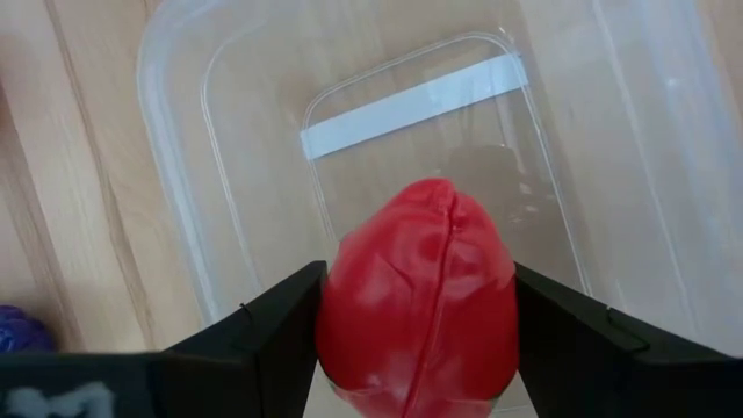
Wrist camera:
> Fingertips: closer than 9cm to the glossy red fruit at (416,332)? Reply YES or NO.
YES
